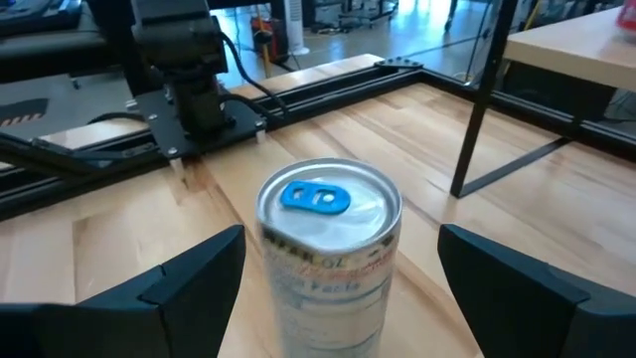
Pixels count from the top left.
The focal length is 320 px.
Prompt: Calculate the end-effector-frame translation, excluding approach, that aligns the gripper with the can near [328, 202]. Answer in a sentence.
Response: To line the gripper up with the can near [328, 202], it should move 6mm to the left and 8mm up.

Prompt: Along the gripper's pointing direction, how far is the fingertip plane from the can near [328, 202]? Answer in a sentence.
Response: Projected onto the approach axis, the distance from the fingertips to the can near [328, 202] comes to 10mm.

